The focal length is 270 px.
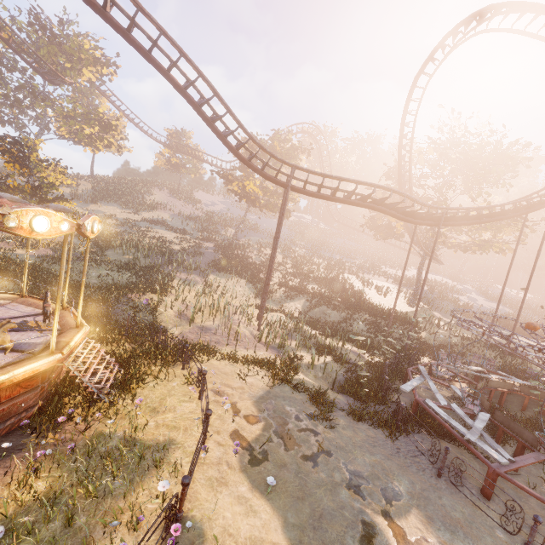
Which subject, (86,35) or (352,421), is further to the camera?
(86,35)

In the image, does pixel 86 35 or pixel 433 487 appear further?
pixel 86 35

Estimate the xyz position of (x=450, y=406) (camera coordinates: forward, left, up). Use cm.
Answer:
(1030, -675, -507)

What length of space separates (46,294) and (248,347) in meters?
8.54

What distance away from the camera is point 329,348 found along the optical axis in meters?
15.5

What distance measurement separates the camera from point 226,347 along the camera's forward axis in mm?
13250

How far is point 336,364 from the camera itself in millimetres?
14312

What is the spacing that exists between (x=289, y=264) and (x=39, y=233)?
31488mm

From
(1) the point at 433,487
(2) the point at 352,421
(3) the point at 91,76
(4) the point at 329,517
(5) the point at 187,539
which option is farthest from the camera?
(3) the point at 91,76

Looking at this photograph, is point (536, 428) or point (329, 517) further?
point (536, 428)

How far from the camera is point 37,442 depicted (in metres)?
6.62

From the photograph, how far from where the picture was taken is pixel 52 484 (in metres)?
5.59

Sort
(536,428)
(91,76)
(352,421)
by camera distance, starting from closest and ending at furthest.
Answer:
(352,421), (536,428), (91,76)

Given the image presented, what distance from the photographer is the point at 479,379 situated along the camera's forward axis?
16469 millimetres

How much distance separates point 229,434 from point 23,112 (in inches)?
1845

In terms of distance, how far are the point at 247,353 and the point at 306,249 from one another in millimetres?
35548

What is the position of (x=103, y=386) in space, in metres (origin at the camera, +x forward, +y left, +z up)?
(8.27, 5.13, -3.45)

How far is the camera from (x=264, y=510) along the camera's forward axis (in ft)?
18.9

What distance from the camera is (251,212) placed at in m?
63.0

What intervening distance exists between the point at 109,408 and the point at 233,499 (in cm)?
452

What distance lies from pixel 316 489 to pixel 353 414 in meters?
3.60

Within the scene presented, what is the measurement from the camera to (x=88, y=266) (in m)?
18.7

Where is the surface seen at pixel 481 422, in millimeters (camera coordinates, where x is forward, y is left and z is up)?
(9367, -7186, -5167)
